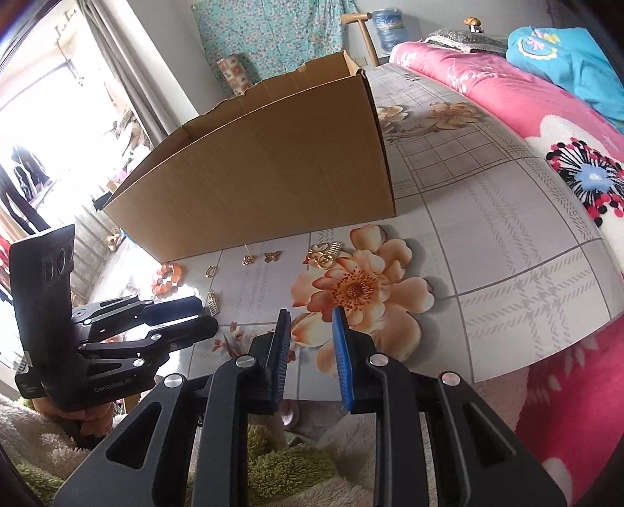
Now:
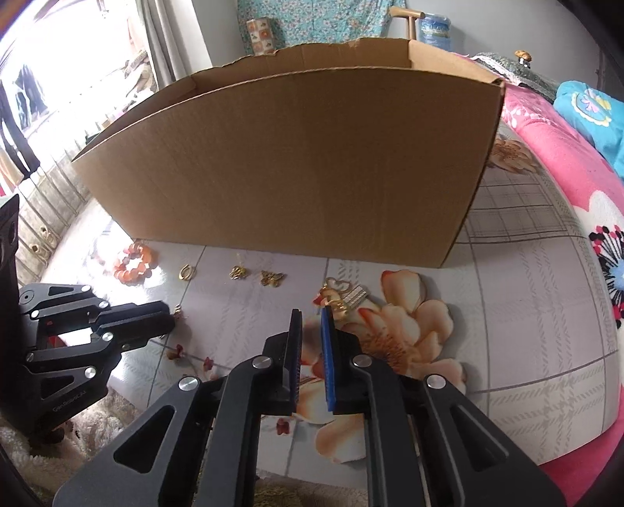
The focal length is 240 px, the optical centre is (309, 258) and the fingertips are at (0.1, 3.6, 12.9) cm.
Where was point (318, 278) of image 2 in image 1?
[305, 247]
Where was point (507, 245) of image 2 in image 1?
[454, 185]
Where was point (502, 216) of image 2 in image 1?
[448, 165]
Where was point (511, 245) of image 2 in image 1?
[457, 183]
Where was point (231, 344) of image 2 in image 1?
[248, 307]
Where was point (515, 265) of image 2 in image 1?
[463, 196]
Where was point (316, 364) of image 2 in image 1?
[310, 303]
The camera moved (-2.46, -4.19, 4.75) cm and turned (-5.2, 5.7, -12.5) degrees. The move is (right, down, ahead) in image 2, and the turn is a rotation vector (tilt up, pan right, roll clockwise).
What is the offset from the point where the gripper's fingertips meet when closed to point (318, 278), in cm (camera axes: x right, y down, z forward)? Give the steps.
In image 1: (305, 247)
Lens distortion: small
Without the rotation = (305, 247) rotated by (5.2, -5.7, 12.5) degrees = (286, 222)
Disparity in y = 222 − 278 = -56 px
Pixels from centre = 222 − 258 = -36 px
Depth = (focal length × move down − pixels from centre × move ahead) / disparity = (240 × (-4.19) − (-36) × 4.75) / (-56) = (-1005.6 − (-171)) / (-56) = -834.6 / (-56) = 14.9 cm
Right of the camera = (x − centre x) × depth / focal length = (318 − 309) × 14.9 / 240 = 0.6 cm
Down from the camera = (y − centre y) × depth / focal length = (278 − 258) × 14.9 / 240 = 1.2 cm
From the fingertips = (right, down, depth) − fingertips = (0.6, 1.2, 14.9) − (0.1, 3.6, 12.9) = (0.5, -2.4, 2.0) cm
Between the fingers? no
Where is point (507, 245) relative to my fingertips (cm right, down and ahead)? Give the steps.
In image 1: (454, 185)
Lens distortion: too large to triangulate
Depth ≈ 12.6 cm
Right of the camera ≈ 14.0 cm
Down from the camera ≈ -0.9 cm
From the fingertips = (right, down, depth) − fingertips = (14.0, -0.9, 12.6) − (0.1, 3.6, 12.9) = (13.9, -4.5, -0.3) cm
Between the fingers? no
